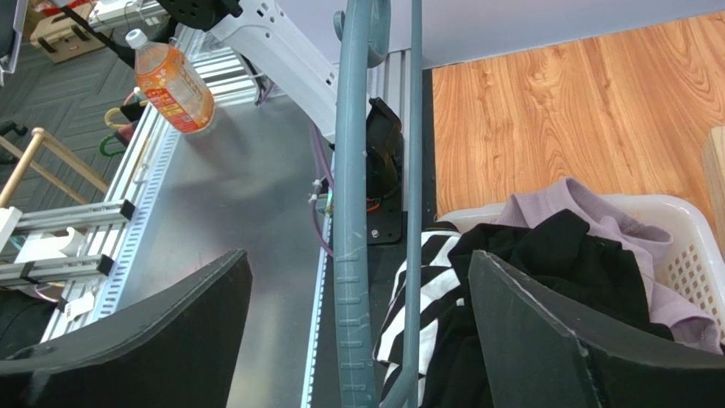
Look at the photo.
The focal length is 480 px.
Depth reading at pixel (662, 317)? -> It's about 41.4 cm away.
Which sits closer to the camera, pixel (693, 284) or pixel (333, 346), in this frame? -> Pixel (693, 284) sits closer.
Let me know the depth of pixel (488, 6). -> Around 78.2 cm.
